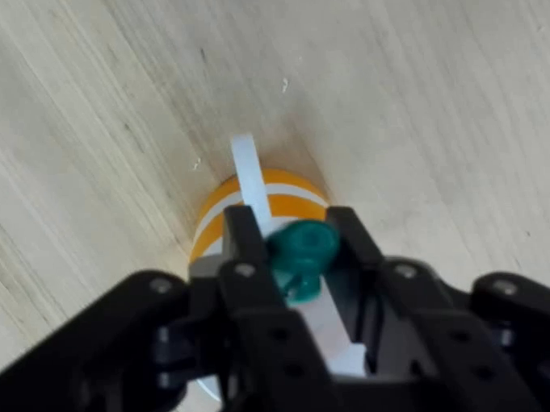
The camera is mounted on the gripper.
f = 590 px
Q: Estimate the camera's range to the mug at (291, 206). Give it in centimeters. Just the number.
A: 23.0
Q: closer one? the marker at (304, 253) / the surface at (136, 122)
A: marker at (304, 253)
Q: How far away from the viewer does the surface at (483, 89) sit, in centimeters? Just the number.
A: 26.9
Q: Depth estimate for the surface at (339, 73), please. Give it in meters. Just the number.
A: 0.259
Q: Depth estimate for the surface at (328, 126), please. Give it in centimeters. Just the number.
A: 26.7
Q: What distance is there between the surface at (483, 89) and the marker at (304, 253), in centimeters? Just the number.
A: 15.1
